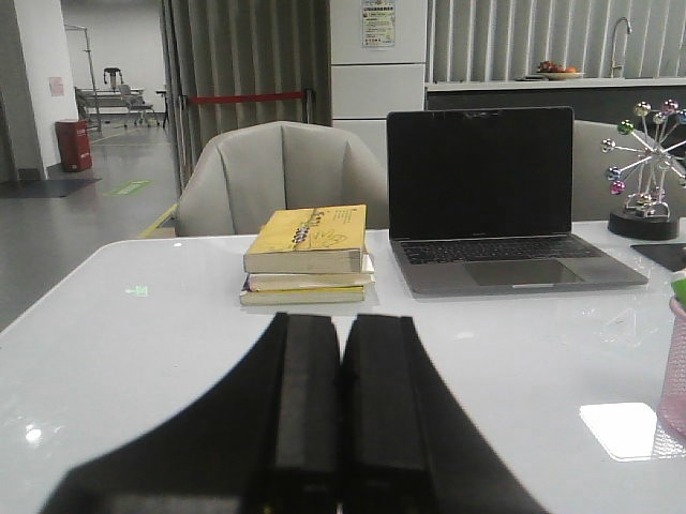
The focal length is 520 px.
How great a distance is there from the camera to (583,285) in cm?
67.1

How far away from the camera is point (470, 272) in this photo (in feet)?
2.338

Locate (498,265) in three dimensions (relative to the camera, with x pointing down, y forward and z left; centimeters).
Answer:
(4.5, 73.6, -21.7)

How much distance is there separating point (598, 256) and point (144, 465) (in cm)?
79.9

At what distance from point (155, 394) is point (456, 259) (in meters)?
0.453

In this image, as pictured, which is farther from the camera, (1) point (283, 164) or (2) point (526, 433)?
(1) point (283, 164)

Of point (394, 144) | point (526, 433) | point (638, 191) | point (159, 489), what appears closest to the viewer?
point (159, 489)

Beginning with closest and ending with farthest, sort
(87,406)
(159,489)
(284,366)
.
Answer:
(159,489) < (284,366) < (87,406)

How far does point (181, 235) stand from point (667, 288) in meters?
0.851

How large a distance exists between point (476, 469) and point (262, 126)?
3.994ft

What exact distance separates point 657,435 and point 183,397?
1.271 feet

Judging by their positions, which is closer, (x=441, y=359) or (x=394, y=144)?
(x=441, y=359)

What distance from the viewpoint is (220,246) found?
87.8 cm

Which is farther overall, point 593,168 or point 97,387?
point 593,168

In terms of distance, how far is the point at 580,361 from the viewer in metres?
0.511

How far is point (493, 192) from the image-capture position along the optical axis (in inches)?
33.79

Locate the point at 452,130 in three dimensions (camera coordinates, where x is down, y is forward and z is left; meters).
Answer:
(-0.164, 0.837, -0.173)

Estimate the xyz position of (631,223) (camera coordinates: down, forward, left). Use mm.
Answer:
(-16, 876, -476)

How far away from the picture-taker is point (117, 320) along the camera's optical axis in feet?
2.043

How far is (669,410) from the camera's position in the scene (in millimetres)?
408

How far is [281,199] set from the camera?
123.6 cm

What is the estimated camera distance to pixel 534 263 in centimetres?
73.7

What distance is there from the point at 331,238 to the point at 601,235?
501 millimetres
